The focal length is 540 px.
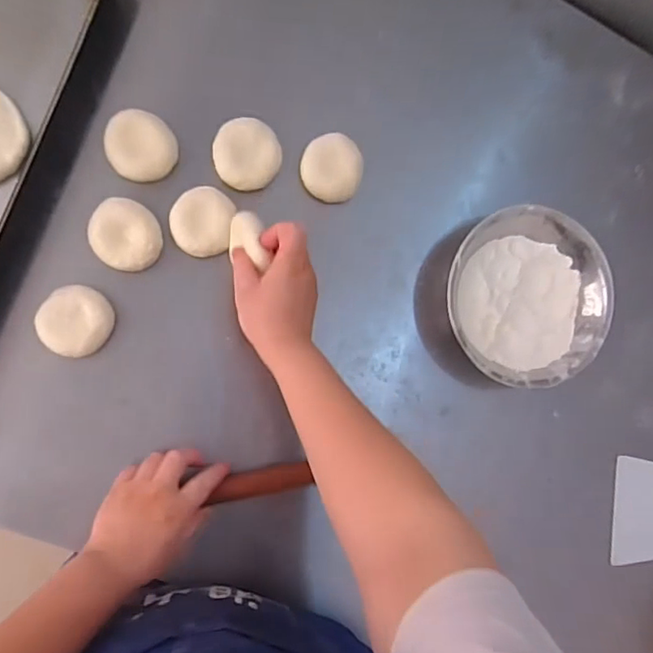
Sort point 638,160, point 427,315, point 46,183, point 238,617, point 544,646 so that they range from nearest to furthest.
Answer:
point 544,646
point 238,617
point 46,183
point 427,315
point 638,160

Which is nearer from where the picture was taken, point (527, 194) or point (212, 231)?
point (212, 231)

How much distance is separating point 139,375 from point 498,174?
49.9 centimetres

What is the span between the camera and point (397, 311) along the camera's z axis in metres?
0.601

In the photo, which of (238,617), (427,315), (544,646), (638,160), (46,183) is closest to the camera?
(544,646)

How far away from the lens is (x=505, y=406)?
0.623 m

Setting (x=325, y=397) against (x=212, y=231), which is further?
(x=212, y=231)

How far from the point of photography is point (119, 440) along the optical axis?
0.529 m

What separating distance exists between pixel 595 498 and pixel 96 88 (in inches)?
28.39

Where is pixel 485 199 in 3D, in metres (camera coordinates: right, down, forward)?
(0.200, -0.155, 0.716)

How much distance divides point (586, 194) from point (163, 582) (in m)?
0.653

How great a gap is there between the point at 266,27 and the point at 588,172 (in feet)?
1.482

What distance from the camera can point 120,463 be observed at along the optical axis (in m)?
0.525

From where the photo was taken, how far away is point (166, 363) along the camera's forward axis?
0.553 m

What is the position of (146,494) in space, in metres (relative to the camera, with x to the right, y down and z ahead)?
(-0.172, 0.161, 0.484)

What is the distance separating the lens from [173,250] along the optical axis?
0.552 m

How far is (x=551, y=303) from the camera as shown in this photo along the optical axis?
626 millimetres

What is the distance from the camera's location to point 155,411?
1.785 ft

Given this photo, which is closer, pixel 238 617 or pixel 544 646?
pixel 544 646

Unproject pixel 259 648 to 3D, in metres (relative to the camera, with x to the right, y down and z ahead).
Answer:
(-0.053, 0.255, 0.392)

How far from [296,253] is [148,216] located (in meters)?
0.160

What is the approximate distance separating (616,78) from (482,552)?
1.983 feet

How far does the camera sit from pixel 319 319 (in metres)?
0.591
